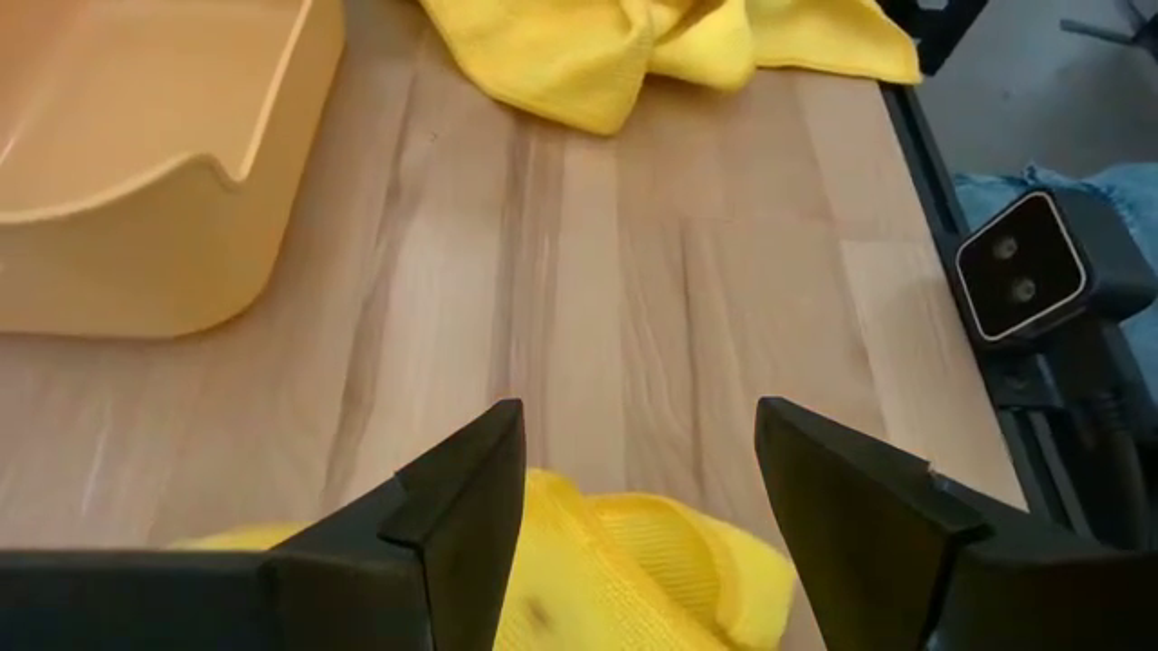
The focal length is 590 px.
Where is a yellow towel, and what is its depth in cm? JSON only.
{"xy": [556, 55], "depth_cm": 26.0}
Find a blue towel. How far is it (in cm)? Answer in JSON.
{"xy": [1124, 183], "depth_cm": 46.5}
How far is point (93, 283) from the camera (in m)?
0.159
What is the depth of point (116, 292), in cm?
16.6
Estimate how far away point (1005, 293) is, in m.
0.208
